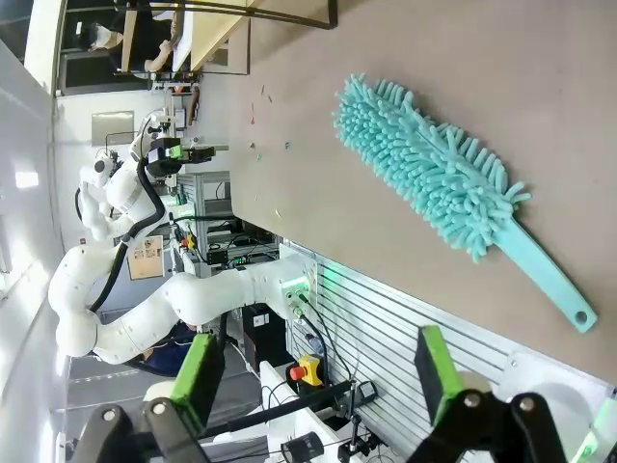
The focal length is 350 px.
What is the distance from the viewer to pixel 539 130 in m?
0.278

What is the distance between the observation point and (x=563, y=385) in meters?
0.376

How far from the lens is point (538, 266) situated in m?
0.291

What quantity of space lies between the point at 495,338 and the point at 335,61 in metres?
0.527

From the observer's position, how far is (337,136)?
572mm

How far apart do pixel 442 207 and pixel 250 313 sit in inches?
83.52

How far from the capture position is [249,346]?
2375mm

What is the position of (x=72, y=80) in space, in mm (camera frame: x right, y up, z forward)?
(-4287, 2870, 4843)

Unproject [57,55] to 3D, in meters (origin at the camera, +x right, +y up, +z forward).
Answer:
(-4.481, 3.263, 4.425)

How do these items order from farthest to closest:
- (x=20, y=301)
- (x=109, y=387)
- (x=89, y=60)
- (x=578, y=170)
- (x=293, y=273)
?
(x=89, y=60)
(x=109, y=387)
(x=20, y=301)
(x=293, y=273)
(x=578, y=170)

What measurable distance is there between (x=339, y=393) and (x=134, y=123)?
252.14 inches

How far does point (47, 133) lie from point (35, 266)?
2.509 metres

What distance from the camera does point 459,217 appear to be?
0.364m

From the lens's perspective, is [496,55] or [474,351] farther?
[474,351]

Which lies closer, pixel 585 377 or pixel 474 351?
pixel 585 377

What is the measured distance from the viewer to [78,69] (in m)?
4.843

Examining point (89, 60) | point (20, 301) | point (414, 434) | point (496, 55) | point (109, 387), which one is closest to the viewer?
point (496, 55)

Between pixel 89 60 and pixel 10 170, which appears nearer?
pixel 10 170

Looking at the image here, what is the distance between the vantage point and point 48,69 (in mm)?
4331

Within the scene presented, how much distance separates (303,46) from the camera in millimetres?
619

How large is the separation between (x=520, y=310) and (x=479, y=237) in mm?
93

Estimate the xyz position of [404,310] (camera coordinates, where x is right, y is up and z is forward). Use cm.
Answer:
(19.2, -14.4, 67.7)

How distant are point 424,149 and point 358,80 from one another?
155 mm
